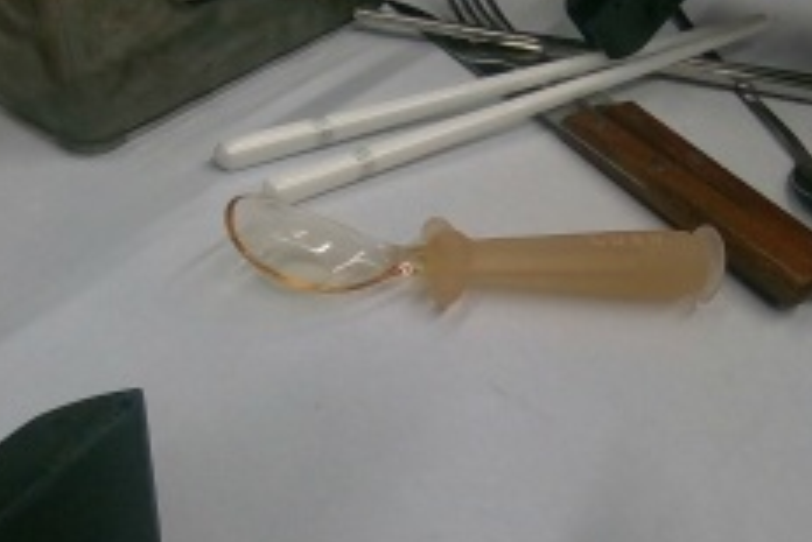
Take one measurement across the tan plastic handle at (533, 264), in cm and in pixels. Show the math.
Real size ≈ 7.9 cm
Opposite edges: (425, 264), (722, 264)
Apparent size = 722 − 425 = 297 px
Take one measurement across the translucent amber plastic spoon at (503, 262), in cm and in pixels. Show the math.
Real size ≈ 12.7 cm
Opposite edges: (237, 243), (723, 278)
Apparent size = √((723 − 237)² + (278 − 243)²) = 487 px
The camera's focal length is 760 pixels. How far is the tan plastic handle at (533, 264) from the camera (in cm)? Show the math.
Depth = focal length × real size / apparent size = 760 × 7.9 / 297 = 20.2 cm
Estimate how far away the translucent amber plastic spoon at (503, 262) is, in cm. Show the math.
Depth = focal length × real size / apparent size = 760 × 12.7 / 487 = 19.8 cm
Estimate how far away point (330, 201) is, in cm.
21.5
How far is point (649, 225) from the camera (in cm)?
23.0
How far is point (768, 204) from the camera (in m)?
0.23
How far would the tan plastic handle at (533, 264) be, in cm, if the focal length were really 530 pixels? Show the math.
Depth = focal length × real size / apparent size = 530 × 7.9 / 297 = 14.1 cm
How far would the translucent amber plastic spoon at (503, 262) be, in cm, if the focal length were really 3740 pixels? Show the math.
Depth = focal length × real size / apparent size = 3740 × 12.7 / 487 = 97.5 cm
